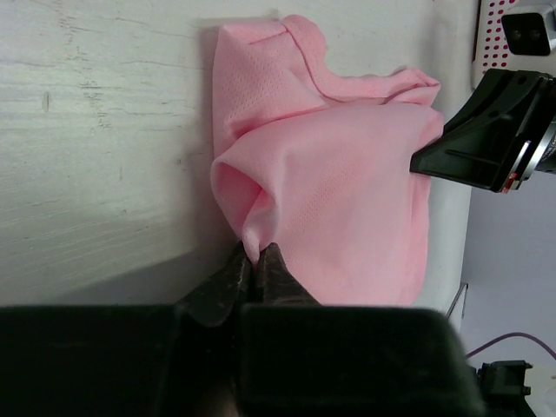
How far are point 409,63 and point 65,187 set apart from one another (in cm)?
29.1

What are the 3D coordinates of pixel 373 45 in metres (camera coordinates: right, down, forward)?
(0.070, -0.113, 0.230)

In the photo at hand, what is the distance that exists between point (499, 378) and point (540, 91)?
0.442 metres

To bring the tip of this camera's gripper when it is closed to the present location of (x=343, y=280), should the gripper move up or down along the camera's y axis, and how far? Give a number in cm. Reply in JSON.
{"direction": "down", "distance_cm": 2.5}

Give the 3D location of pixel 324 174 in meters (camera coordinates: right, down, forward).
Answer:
(0.027, -0.019, 0.173)

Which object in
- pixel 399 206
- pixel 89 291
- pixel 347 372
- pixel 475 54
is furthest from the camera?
pixel 475 54

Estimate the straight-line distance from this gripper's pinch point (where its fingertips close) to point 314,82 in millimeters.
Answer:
85

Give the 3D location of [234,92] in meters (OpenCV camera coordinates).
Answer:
(-0.013, -0.044, 0.124)

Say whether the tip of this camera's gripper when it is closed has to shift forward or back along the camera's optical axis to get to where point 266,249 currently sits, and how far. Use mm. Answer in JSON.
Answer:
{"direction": "back", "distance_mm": 19}

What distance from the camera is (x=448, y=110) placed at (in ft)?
1.416

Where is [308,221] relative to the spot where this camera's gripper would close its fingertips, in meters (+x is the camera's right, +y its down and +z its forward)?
(0.024, -0.012, 0.020)

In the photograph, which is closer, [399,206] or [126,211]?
[126,211]

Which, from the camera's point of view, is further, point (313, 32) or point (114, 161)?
point (313, 32)

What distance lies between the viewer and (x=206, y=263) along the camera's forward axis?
13.6 centimetres

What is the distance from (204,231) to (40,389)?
0.104m

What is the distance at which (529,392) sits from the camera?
18.70 inches

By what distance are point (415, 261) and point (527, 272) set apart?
0.582 metres

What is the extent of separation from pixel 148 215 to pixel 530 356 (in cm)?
94.6

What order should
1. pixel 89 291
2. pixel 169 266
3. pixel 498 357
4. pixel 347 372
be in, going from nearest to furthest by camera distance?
1. pixel 347 372
2. pixel 89 291
3. pixel 169 266
4. pixel 498 357

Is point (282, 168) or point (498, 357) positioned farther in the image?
point (498, 357)

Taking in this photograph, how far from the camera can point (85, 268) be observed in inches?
3.88

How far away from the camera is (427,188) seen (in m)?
0.313

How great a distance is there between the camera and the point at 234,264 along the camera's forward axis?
11.2 cm

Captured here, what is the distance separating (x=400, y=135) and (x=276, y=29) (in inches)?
5.36

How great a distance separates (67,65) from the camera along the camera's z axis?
0.088m

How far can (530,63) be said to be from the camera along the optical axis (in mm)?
308

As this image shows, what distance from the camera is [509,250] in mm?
719
